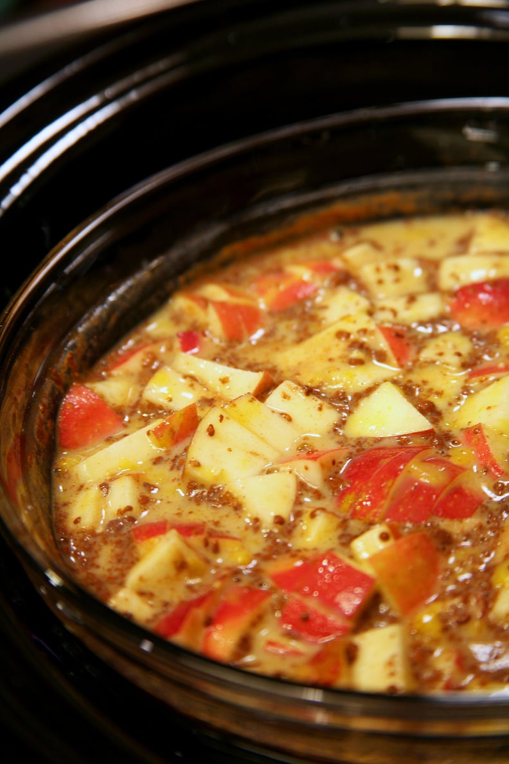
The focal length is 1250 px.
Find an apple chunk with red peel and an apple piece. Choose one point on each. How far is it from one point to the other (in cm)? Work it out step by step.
Apple chunk with red peel: at (326, 582), depth ≈ 32.8 cm
Apple piece: at (339, 356), depth ≈ 40.2 cm
Difference across the image ≈ 6.1 cm
Depth difference = 40.2 - 32.8 = 7.4 cm
Straight-line distance = √(difference across the image² + depth difference²) = √(6.1² + 7.4²) = 9.6 cm
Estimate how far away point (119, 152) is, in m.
0.46
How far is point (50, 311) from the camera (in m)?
0.40
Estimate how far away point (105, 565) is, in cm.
34.6
